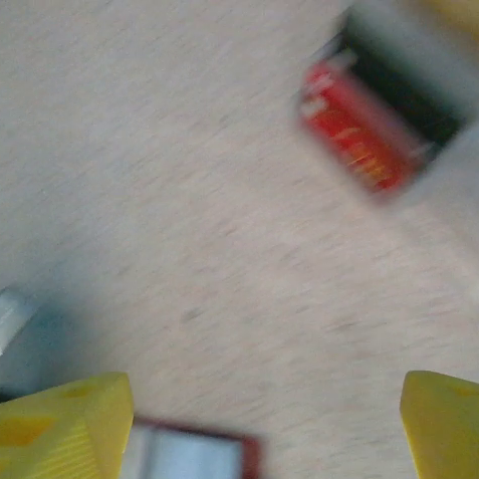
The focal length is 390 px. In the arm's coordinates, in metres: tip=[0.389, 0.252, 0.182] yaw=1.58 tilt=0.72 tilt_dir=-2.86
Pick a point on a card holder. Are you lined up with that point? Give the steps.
Card holder: pixel (188, 458)
Going straight down, the gripper lands at: (323, 356)
Error right in the image ~ -0.088 m
Error up in the image ~ -0.064 m
Image right, in the arm's axes = (cos(yaw), sin(yaw)) = (cos(1.58), sin(1.58)) = (-0.009, 1.000)
Image up, in the arm's axes = (-sin(yaw), cos(yaw)) = (-1.000, -0.009)
Move = error right * image right + error up * image up = -0.088 * (-0.009, 1.000) + (-0.064) * (-1.000, -0.009) = (0.065, -0.087) m
Target = tip + move = (0.389, 0.252) + (0.065, -0.087) = (0.454, 0.165) m
Length of the move = sqrt(0.065**2 + (-0.087)**2) = 0.109 m
Lined up (within 0.02 m)? 0.109 >= 0.02, so no
